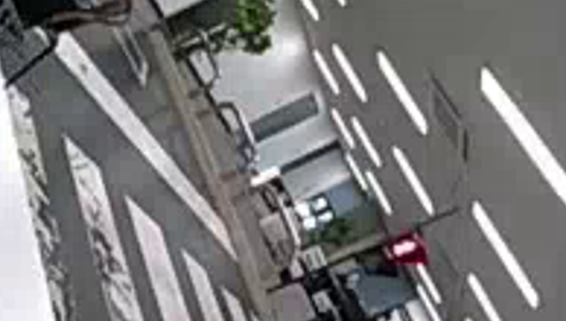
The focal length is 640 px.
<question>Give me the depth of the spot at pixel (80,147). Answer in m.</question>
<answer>About 3.579 meters</answer>
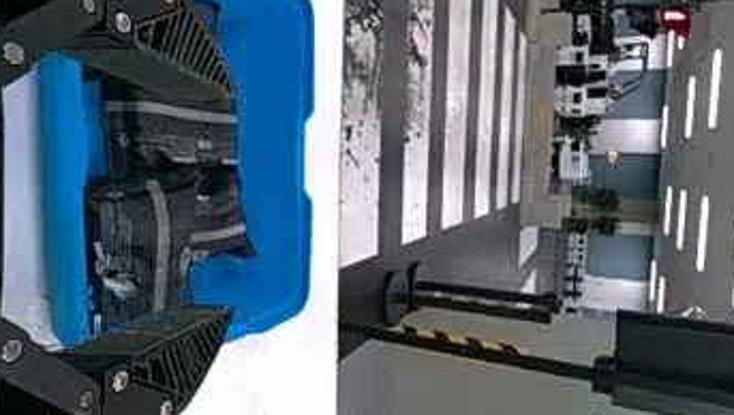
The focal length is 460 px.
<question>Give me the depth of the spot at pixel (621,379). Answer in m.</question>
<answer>About 1.463 meters</answer>
